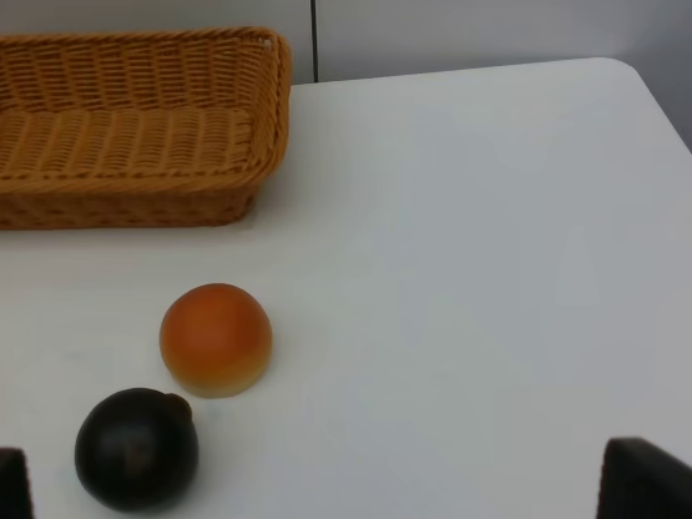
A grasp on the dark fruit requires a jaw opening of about 61 mm.
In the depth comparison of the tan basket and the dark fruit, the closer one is the dark fruit.
